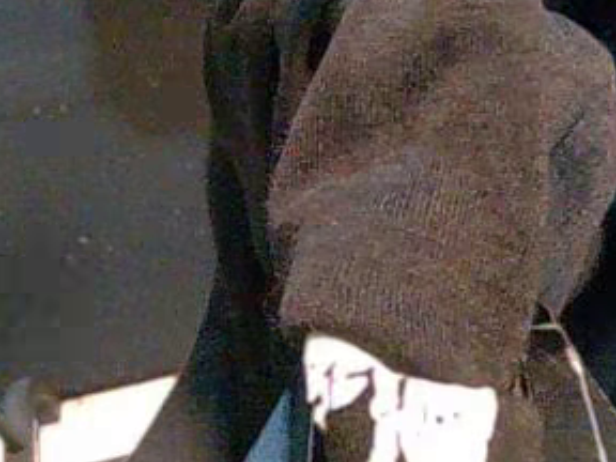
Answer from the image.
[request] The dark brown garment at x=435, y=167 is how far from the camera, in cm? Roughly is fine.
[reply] Close to 8 cm.
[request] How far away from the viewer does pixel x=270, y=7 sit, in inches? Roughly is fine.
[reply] Maybe 5 in.
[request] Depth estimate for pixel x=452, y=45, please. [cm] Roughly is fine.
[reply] It's about 8 cm away.
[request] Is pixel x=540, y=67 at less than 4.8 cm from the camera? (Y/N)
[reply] N
